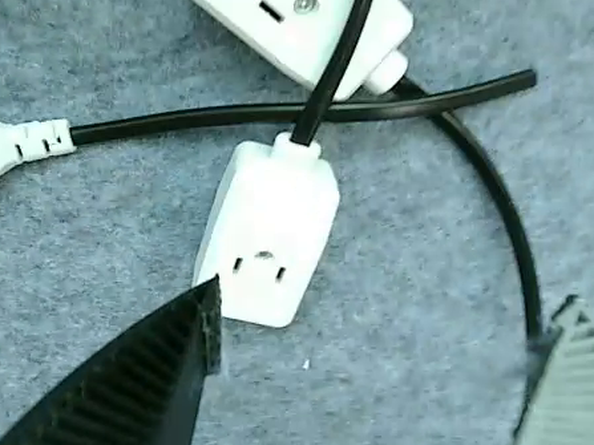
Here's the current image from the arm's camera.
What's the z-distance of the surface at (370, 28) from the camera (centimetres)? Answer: Roughly 13.7 cm from the viewpoint.
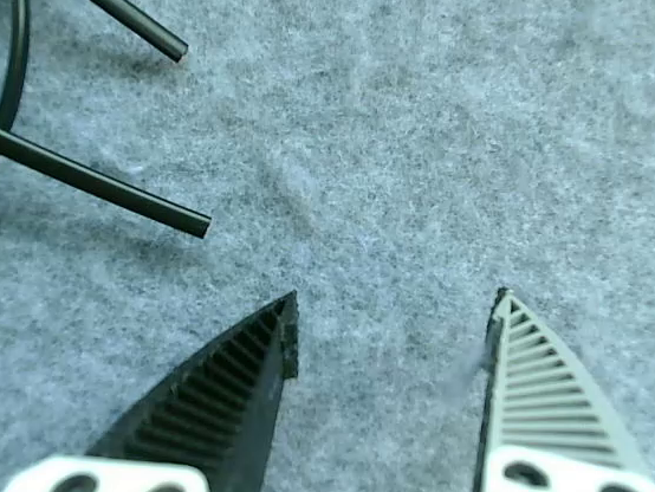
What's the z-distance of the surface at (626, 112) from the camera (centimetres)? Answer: Roughly 13.6 cm from the viewpoint.
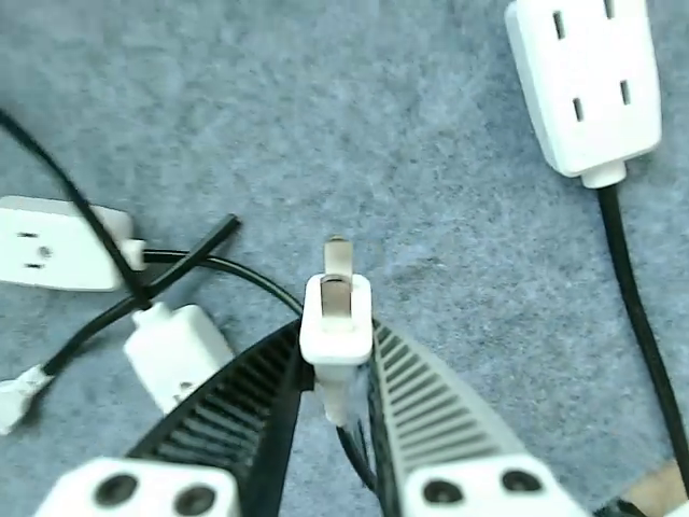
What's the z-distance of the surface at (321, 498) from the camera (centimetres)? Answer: Roughly 21.6 cm from the viewpoint.
